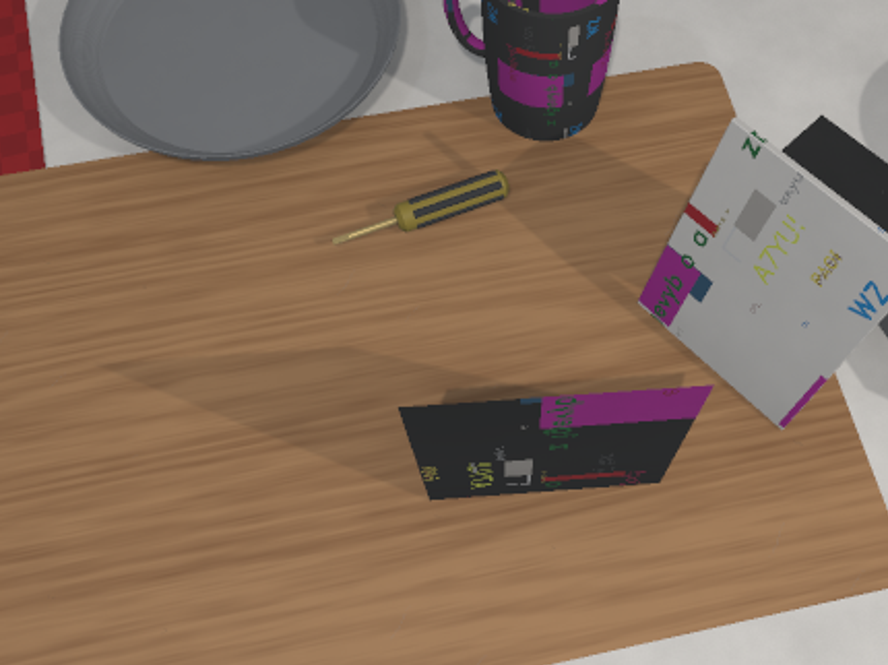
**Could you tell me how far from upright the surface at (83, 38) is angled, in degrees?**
~47°

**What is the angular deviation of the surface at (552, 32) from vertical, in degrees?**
~0°

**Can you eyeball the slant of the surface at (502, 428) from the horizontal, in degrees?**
~90°

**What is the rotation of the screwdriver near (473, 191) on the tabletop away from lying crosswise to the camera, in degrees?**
~21°

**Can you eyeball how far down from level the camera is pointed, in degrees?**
~63°

